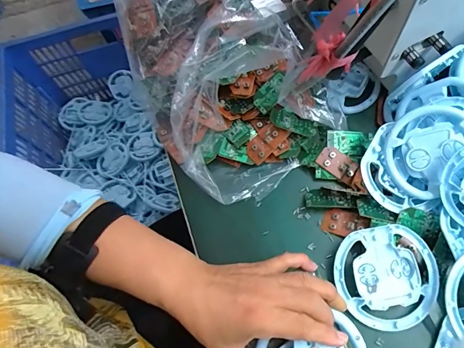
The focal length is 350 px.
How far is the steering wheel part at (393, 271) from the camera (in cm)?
36.9
